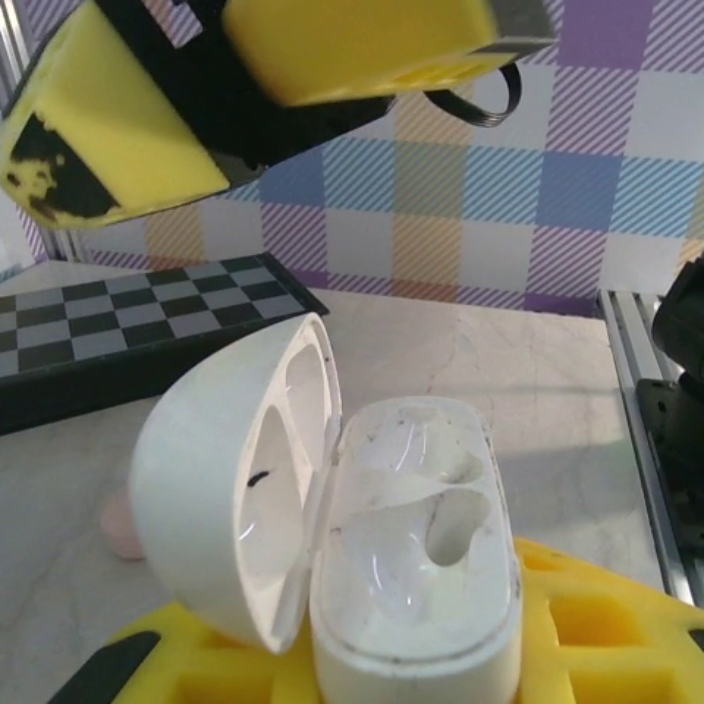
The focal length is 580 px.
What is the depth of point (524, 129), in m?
0.648
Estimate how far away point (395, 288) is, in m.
0.769
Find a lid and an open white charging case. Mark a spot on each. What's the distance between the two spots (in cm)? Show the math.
Lid: at (236, 470), depth ≈ 5.1 cm
Open white charging case: at (414, 580), depth ≈ 5.5 cm
Offset across the image ≈ 1.9 cm
Depth offset = 5.5 - 5.1 = 0.4 cm
Distance = √(offset across the image² + depth offset²) = √(1.9² + 0.4²) = 1.9 cm
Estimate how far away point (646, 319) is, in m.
0.659
